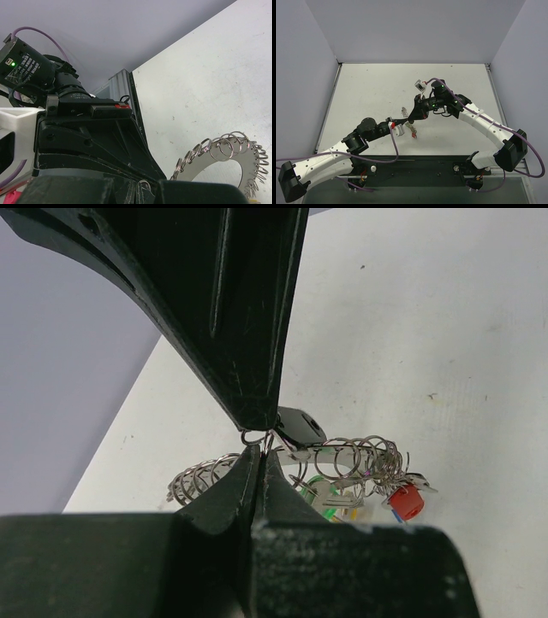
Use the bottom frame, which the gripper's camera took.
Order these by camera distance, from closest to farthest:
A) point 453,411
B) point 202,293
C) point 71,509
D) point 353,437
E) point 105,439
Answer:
1. point 202,293
2. point 453,411
3. point 353,437
4. point 71,509
5. point 105,439

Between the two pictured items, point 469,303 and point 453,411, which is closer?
point 453,411

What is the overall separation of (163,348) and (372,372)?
1.594ft

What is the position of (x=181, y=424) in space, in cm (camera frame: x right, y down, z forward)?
(-14.9, 1.3, 55.8)

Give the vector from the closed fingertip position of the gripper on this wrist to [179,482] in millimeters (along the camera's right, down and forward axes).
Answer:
(-48, 21, 44)

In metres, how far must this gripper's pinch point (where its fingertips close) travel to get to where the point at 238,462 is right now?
0.028

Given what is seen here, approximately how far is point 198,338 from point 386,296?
1.366 ft

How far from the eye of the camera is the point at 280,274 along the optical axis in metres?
0.107

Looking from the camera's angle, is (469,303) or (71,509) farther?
(71,509)

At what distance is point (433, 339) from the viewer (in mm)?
384

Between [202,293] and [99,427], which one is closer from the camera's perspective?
[202,293]

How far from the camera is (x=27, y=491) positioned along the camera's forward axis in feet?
1.941

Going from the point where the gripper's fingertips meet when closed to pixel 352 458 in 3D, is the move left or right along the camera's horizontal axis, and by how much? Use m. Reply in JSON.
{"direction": "right", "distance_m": 0.045}

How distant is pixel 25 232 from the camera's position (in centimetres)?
12.2

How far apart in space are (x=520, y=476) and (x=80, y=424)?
2.281 feet

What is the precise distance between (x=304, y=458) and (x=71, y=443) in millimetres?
633

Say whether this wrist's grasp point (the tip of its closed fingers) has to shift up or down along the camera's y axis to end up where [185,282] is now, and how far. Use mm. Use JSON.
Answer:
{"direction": "up", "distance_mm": 58}

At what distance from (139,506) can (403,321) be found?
45.9cm

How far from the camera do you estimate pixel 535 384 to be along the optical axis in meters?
0.306

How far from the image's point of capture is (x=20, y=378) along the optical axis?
1.869ft

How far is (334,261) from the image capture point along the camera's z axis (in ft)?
1.826

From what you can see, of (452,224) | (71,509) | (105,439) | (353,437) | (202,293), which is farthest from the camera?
(105,439)

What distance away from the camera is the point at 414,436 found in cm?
34.3

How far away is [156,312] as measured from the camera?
0.348ft

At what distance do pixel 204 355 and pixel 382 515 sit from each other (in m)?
0.271

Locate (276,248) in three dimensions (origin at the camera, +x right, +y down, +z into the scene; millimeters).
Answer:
(1, -53, 104)

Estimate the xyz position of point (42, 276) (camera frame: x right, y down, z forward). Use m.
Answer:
(-0.404, -0.248, 0.584)
